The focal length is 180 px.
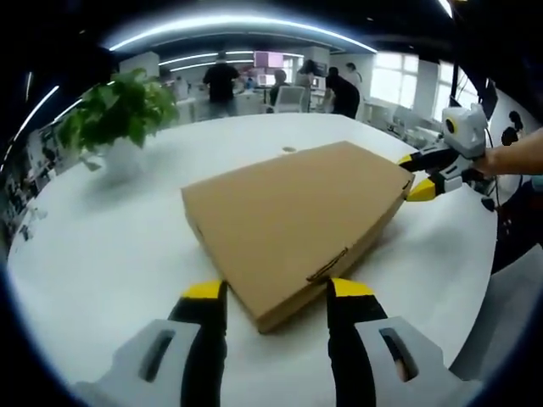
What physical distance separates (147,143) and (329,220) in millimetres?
838

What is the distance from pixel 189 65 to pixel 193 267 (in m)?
6.06

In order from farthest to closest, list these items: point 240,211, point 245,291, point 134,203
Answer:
1. point 134,203
2. point 240,211
3. point 245,291

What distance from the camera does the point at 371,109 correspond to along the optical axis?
3.93m

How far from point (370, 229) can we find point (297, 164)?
11.1 cm

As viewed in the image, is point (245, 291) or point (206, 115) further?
point (206, 115)

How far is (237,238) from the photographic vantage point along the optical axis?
120 millimetres

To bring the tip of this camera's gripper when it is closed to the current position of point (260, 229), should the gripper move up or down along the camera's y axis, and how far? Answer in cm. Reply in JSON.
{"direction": "up", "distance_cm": 3.1}

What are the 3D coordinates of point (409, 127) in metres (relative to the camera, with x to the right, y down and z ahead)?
(3.285, -1.870, 3.307)

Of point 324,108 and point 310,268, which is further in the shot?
point 324,108

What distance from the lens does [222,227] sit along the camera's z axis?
0.13 meters

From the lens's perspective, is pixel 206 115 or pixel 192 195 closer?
pixel 192 195

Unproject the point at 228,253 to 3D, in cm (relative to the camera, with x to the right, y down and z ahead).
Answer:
(-3.2, 3.3, 11.0)

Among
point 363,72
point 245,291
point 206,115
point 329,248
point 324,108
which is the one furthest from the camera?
point 363,72

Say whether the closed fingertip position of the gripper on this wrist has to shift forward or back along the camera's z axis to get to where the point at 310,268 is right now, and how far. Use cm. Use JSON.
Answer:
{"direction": "back", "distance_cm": 2.1}

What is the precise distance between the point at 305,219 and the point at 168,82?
20.089 ft

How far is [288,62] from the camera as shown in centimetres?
438.8

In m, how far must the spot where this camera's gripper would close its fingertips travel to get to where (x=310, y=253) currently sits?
0.03

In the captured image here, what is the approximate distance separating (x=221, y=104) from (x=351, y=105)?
7.020 ft

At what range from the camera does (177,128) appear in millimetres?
780

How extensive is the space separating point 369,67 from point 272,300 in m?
6.22

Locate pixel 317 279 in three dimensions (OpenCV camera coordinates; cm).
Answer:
(2.4, 4.7, 10.1)

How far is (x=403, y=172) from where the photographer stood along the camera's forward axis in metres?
0.22

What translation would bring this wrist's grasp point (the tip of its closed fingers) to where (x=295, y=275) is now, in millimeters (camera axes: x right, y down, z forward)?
(13, -8, -25)

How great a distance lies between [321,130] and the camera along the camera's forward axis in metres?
0.71

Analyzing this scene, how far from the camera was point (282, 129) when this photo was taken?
0.68m

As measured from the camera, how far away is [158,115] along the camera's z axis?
13.94 inches
